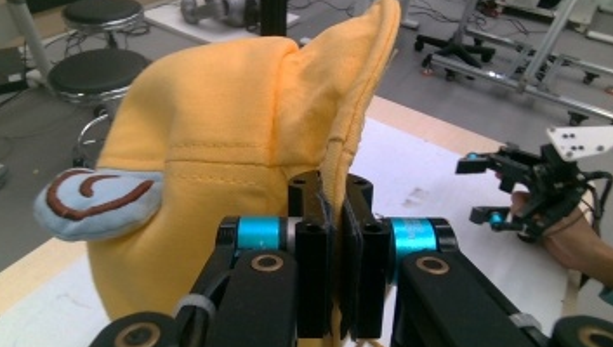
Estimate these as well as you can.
Operator: What is the distance between the point at (497, 54) and the point at (438, 198), measured point to point? In m, please.
Robot: 2.31
Operator: Next: the point at (146, 59) or the point at (435, 19), which is closer to the camera?
Robot: point at (146, 59)
Operator: Compare the depth of the point at (438, 198) and the point at (7, 111). Which is farther?
Robot: point at (7, 111)
Operator: The point at (476, 9) is further than the point at (497, 54) by how much? In m, please.
Robot: 0.66
